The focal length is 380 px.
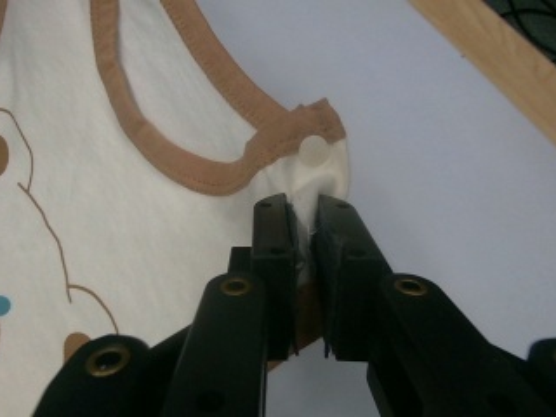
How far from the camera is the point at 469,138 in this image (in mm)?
280

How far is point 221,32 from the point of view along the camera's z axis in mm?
295

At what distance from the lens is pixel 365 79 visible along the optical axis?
29.1 cm

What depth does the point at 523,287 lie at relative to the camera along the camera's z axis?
0.239 m

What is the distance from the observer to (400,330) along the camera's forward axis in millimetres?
62

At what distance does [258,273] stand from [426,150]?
0.229 metres

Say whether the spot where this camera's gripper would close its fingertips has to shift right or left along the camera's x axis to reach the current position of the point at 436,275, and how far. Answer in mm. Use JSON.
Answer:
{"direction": "right", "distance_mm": 92}

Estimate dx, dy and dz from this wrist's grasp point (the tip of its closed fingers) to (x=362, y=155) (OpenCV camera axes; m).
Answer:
(0.053, -0.043, 0.150)

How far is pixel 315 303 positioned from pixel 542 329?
210 mm

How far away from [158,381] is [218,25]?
296mm

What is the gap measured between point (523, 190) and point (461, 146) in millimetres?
51

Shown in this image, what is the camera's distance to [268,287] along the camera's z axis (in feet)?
0.253

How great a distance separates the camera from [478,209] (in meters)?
0.257

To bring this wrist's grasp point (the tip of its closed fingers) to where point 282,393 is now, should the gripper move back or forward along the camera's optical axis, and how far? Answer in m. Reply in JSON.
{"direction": "forward", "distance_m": 0.083}

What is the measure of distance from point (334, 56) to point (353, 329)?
0.263 m

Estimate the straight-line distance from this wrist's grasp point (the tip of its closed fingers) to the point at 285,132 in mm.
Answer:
30

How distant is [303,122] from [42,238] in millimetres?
169

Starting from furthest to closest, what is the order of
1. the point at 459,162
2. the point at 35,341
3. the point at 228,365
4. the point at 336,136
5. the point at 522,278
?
the point at 459,162, the point at 522,278, the point at 35,341, the point at 336,136, the point at 228,365

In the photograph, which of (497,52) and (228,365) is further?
(497,52)

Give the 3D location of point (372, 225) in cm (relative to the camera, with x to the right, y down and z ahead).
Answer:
(6.0, 1.0, 24.2)

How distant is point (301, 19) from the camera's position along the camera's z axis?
0.310 m

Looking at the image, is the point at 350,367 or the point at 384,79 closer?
the point at 350,367

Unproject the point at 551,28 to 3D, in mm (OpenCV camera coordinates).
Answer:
(947, -624, 1337)

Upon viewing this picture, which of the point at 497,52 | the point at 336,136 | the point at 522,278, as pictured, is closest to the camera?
the point at 336,136

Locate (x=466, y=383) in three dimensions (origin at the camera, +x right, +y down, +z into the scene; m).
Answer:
(0.025, 0.023, 0.050)

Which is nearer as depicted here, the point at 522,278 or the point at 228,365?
the point at 228,365

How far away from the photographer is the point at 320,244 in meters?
0.091
